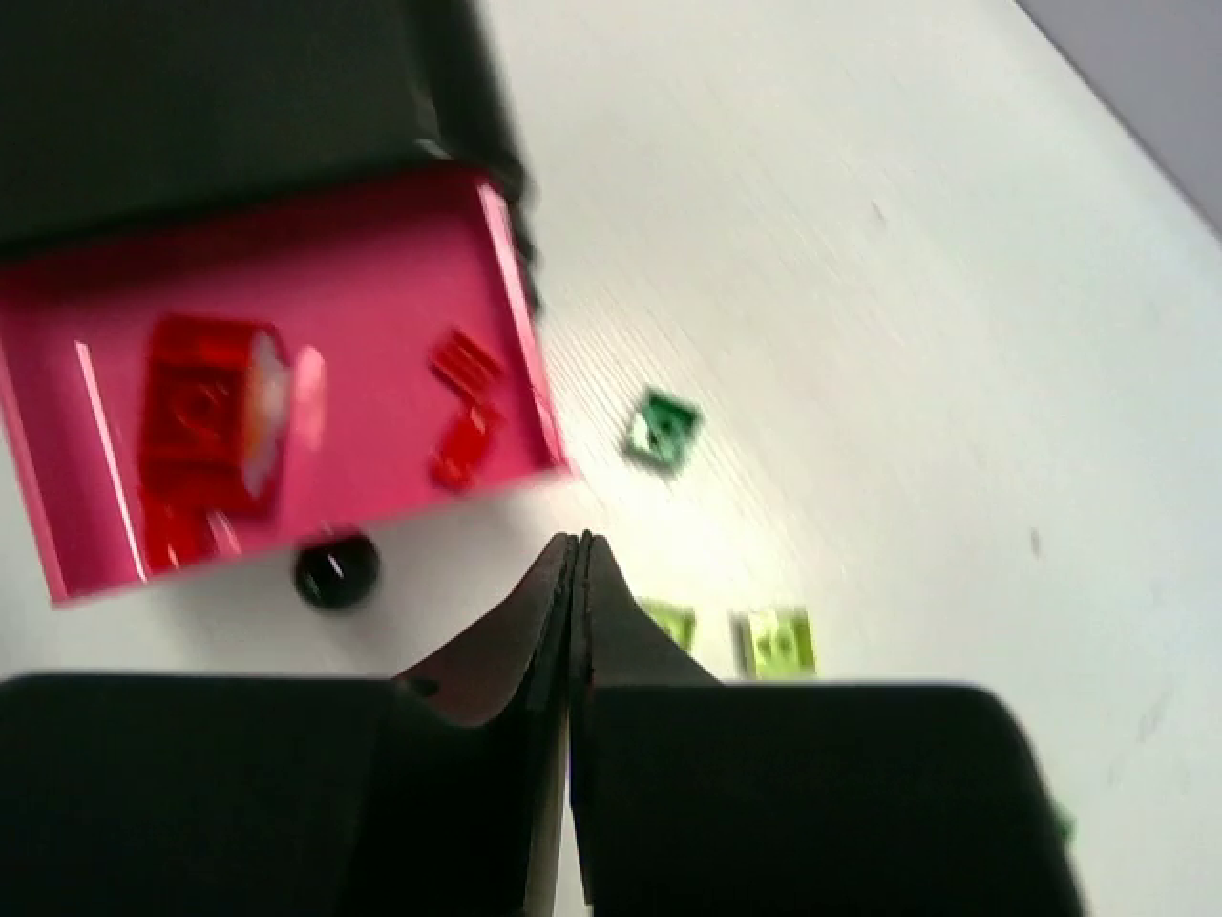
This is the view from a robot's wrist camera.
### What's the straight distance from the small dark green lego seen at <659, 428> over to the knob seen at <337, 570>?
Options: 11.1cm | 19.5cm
19.5cm

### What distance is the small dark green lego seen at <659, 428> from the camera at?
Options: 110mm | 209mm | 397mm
397mm

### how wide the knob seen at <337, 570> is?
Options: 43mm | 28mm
28mm

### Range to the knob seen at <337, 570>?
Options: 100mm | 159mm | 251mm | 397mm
251mm

